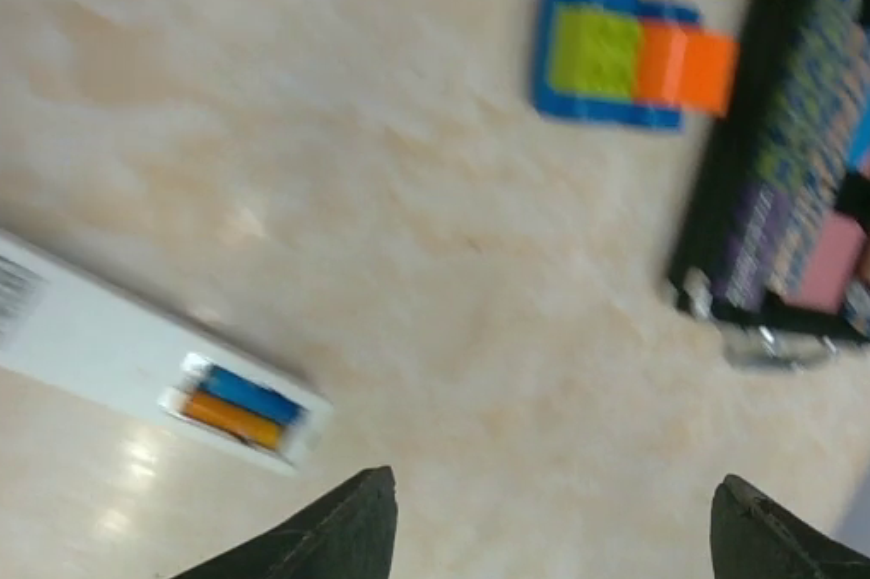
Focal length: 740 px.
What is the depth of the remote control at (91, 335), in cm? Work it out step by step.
True size ≈ 3.6 cm
Endpoints: (69, 391), (111, 285)
Apparent size = √((111 - 69)² + (391 - 285)²) = 114 px
Depth = focal length · true size / apparent size = 740 · 3.6 / 114 = 23.4 cm
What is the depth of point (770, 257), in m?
0.426
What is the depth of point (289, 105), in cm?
26.4
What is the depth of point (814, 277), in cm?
51.8
